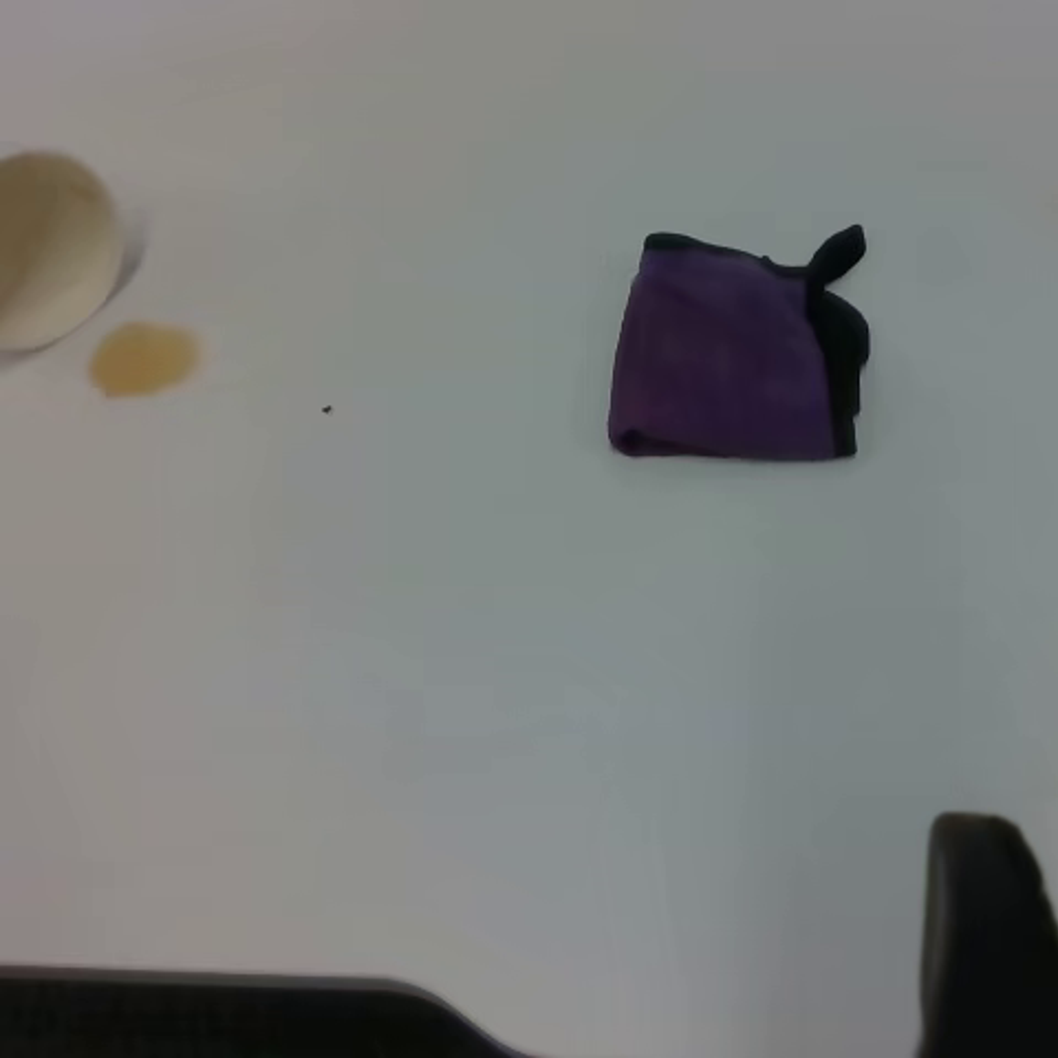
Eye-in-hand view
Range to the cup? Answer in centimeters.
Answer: about 64 cm
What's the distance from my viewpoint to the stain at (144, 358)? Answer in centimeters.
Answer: about 62 cm
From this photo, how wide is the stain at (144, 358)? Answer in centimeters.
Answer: about 5 cm
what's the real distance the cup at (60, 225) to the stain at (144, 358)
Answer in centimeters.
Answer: about 8 cm
